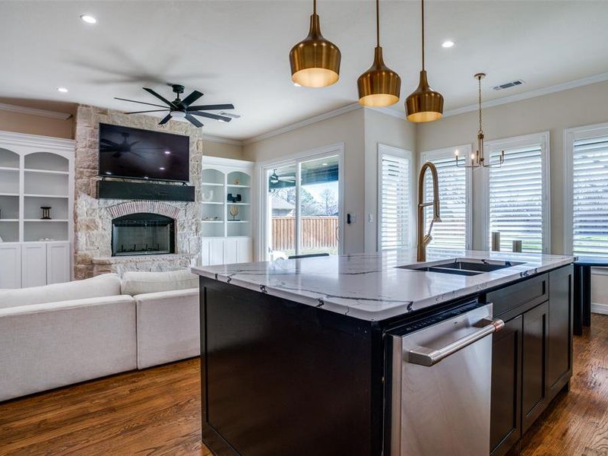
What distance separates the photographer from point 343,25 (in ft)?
10.2

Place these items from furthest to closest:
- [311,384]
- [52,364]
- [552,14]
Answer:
[552,14], [52,364], [311,384]

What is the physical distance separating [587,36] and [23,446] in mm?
5189

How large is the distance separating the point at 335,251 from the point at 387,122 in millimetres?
2135

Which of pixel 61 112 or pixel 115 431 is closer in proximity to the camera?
pixel 115 431

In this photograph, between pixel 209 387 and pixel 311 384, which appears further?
pixel 209 387

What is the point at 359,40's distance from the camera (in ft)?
11.0

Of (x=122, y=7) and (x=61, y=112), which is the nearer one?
(x=122, y=7)

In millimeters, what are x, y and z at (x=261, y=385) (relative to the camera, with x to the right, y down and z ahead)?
(-172, 638, 1440)

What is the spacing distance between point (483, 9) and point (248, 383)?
3.24 m

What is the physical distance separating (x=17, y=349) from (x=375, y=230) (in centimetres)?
411

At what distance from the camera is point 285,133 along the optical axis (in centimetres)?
649

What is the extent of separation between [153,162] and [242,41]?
311 cm

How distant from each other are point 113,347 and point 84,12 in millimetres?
2722

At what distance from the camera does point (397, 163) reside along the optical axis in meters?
5.51

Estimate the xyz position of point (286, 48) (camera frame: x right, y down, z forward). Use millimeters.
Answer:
(-175, -1792, 3548)

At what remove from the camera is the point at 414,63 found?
12.6ft

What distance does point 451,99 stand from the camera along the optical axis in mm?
4902

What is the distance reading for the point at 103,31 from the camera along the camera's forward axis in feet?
10.8

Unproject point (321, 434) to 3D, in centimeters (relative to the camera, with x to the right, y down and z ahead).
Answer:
(6, 68, 117)

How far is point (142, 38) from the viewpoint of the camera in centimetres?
341

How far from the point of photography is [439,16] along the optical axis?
2933 millimetres

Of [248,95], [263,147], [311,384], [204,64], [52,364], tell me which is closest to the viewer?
[311,384]
